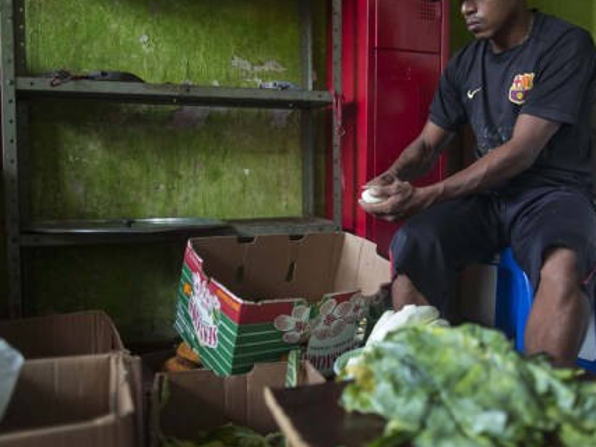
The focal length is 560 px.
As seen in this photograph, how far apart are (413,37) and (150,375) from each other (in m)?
1.48

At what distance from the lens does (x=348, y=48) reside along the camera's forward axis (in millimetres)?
2145

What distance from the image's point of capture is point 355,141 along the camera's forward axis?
2.10 m

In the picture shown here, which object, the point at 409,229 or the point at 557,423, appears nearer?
the point at 557,423

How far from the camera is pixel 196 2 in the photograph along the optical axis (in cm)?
220

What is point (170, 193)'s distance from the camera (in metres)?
2.23

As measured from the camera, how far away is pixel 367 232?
6.72 ft

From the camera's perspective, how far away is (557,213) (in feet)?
4.69

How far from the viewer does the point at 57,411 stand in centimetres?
122

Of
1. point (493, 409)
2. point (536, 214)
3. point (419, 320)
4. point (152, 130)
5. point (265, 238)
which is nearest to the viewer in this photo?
point (493, 409)

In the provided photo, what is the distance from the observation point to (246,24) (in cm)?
225

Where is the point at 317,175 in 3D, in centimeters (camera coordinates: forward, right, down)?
(237, 9, -21)

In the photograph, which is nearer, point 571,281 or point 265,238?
point 571,281

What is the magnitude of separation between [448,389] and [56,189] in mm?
1768

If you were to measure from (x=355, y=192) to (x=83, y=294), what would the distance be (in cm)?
109

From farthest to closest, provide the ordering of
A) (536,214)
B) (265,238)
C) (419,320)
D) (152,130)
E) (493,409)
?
(152,130), (265,238), (536,214), (419,320), (493,409)

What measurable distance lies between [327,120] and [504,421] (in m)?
1.82

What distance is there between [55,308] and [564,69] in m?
1.91

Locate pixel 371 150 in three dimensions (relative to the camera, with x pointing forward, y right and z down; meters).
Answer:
(2.02, 0.27, -0.27)

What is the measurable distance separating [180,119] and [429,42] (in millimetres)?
1005

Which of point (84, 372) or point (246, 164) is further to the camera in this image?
point (246, 164)

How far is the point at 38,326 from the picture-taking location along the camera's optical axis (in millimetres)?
1675

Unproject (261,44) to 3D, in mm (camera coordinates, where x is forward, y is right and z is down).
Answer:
(2279, -147, -736)
